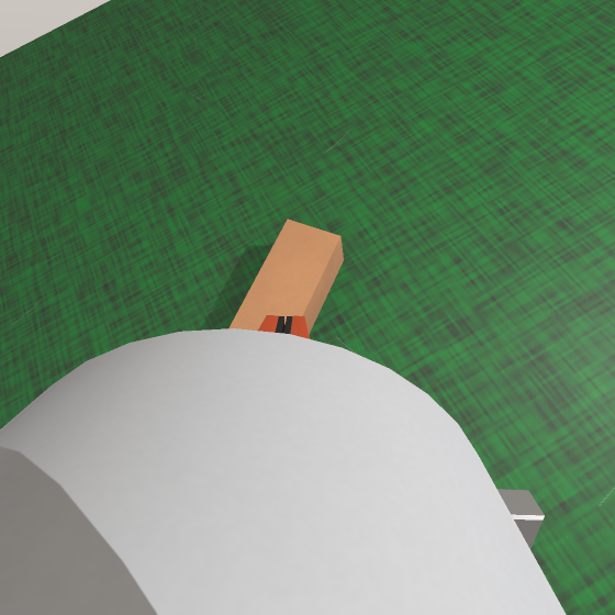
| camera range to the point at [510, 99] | 259 mm |
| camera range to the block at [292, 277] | 201 mm |
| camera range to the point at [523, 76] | 264 mm |
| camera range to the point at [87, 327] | 247 mm |
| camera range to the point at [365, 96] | 282 mm |
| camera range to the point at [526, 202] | 228 mm |
